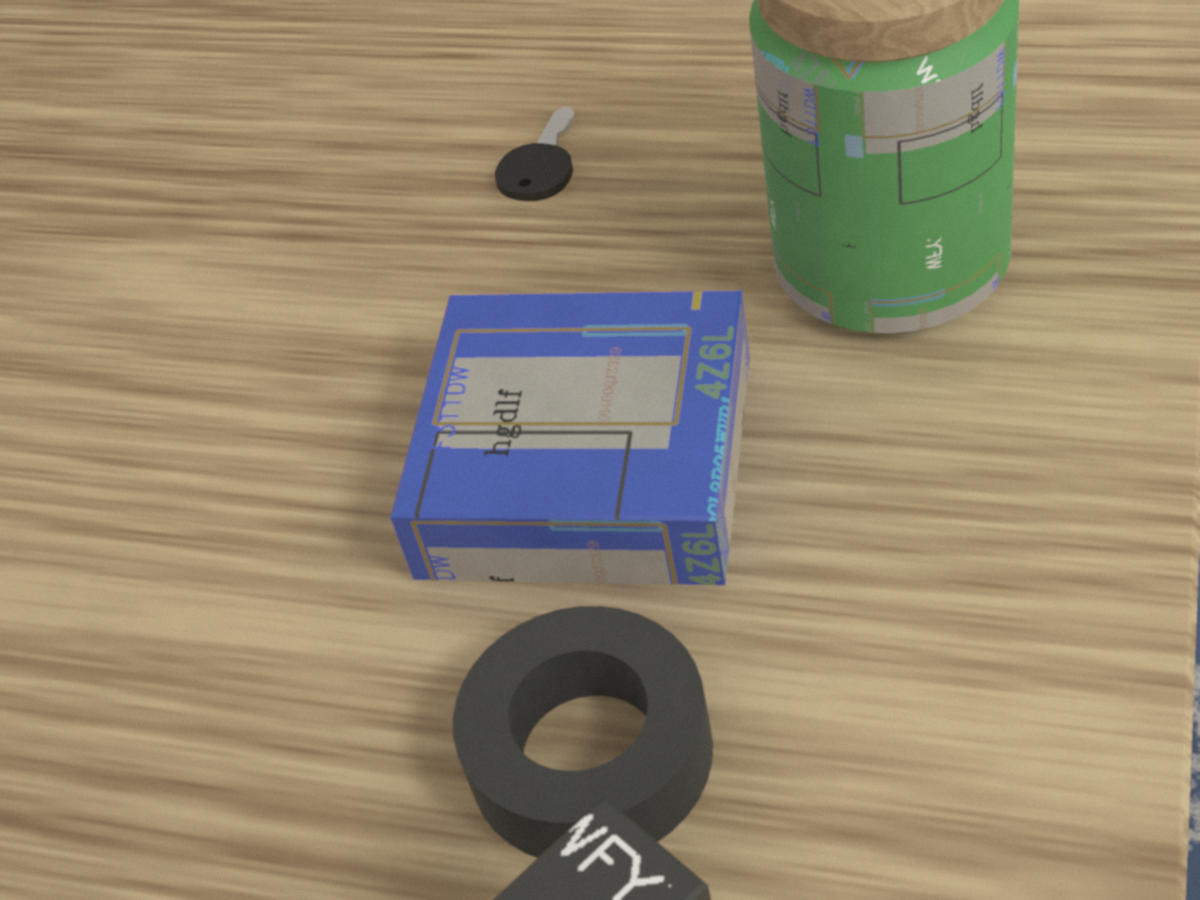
Q: How far does the box at column 578, row 440 lie from the point of view of this shot?
[1] 8.1 in [2] 17.4 in
A: 2
Q: depth check: the key at column 538, row 164 vs the surface at column 929, row 118, which is farther
[1] the key at column 538, row 164 [2] the surface at column 929, row 118
A: 1
Q: From this vantage point, how far off is the surface at column 314, row 445?
[1] 10.2 in [2] 19.4 in
A: 2
Q: Determine whether the surface at column 565, row 687 is located at a distance greater than 32 in from the camera.
[1] Yes [2] No
A: 2
Q: What's the range from the camera to the surface at column 937, row 149?
[1] 17.1 in [2] 35.8 in
A: 1
Q: At what distance from the camera does the surface at column 698, row 503 appear?
[1] 49.8 in [2] 28.8 in [3] 16.7 in
A: 3
